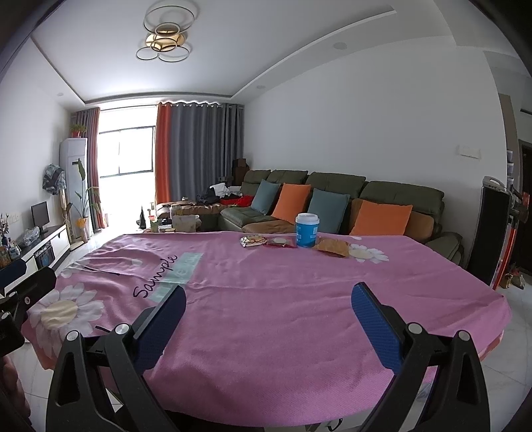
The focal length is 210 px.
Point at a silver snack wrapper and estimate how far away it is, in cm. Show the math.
Location: (251, 240)
Endpoints: (240, 242), (267, 239)
Span in pixels = √((267 − 240)² + (242 − 239)²) = 27 px
True span ≈ 6.9 cm
Depth = focal length × true span ÷ span in pixels = 210 × 6.9 ÷ 27 = 53.7 cm
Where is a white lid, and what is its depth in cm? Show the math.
Location: (307, 218)
Endpoints: (295, 218), (319, 219)
Span in pixels = √((319 − 295)² + (219 − 218)²) = 24 px
True span ≈ 5.8 cm
Depth = focal length × true span ÷ span in pixels = 210 × 5.8 ÷ 24 = 50.8 cm
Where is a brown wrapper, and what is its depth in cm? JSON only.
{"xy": [333, 248], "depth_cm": 46.6}
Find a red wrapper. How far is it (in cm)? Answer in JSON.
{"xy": [280, 242], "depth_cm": 51.7}
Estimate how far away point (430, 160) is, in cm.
113.3
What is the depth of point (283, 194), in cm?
215.6
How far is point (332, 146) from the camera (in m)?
2.01
